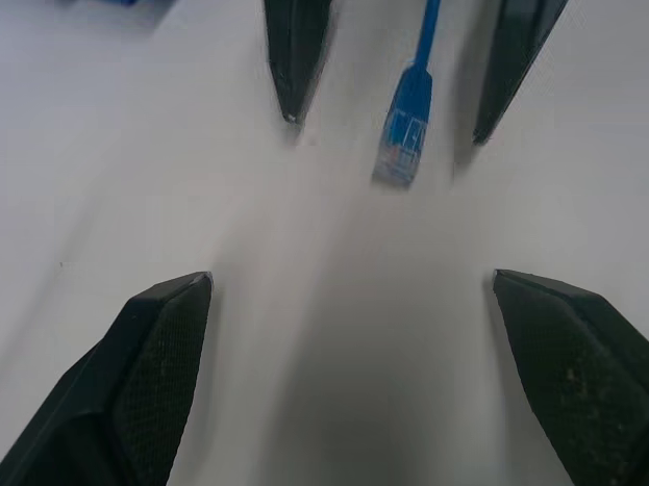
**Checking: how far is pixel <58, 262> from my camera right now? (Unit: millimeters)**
Roughly 132 mm.

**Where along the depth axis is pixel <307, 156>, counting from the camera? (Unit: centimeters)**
Approximately 13.3 cm.

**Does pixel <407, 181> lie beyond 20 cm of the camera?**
Nope

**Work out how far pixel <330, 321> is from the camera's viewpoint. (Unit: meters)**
Looks like 0.110 m.

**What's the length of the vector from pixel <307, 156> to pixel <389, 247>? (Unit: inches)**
approx 1.6 in

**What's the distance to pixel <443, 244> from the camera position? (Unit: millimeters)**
Looks like 116 mm.

